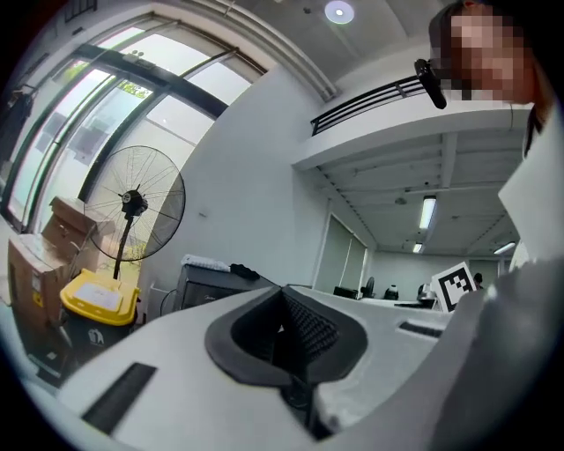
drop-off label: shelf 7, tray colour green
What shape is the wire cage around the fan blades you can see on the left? Round
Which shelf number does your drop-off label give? Shelf 7
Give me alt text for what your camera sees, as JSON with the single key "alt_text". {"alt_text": "Fisheye view of a white-walled indoor space with tall windows, a large fan, cardboard boxes and a yellow-lidded bin, with a person partly visible at the right."}
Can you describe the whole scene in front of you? I see a bright indoor space with white walls, tall windows on the left and a railing on an upper level. On the left are a large fan, cardboard boxes and a bin with a yellow lid, and a person is partly visible at the right edge. A pale surface with a black fitting fills the foreground, and ceiling lights run over an area further back.
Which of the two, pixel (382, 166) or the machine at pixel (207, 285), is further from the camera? pixel (382, 166)
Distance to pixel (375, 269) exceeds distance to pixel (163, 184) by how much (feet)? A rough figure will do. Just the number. 13
